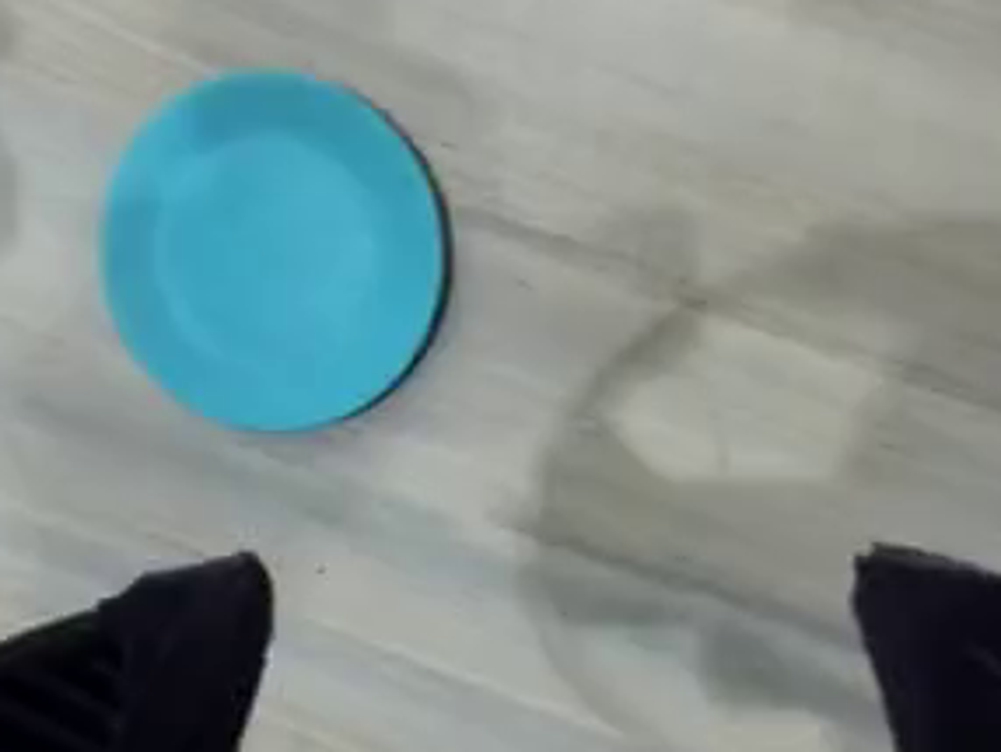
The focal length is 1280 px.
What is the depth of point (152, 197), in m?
0.418
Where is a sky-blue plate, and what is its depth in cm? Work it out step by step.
Pixel: (271, 204)
Opposite edges: (274, 71), (274, 428)
Size in pixels = 428 − 71 = 357 px
Actual size ≈ 11.4 cm
Distance from the camera = focal length × actual size / size in pixels = 1280 × 11.4 / 357 = 40.9 cm
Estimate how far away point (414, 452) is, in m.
0.427
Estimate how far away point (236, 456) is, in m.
0.436
